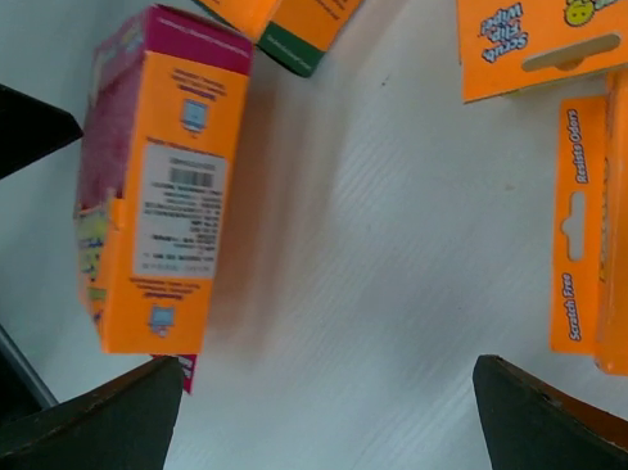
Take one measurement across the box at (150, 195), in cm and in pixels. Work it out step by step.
Actual span ≈ 13.4 cm
Opposite edges: (124, 352), (181, 12)
Apparent span = √((181 - 124)² + (352 - 12)²) = 345 px
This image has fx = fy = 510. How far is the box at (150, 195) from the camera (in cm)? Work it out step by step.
Distance = focal length × actual span / apparent span = 510 × 13.4 / 345 = 19.8 cm
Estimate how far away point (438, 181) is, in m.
0.22
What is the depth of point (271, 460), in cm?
25.5
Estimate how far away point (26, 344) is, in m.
0.33
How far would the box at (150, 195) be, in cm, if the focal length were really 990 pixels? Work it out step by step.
Distance = focal length × actual span / apparent span = 990 × 13.4 / 345 = 38.5 cm
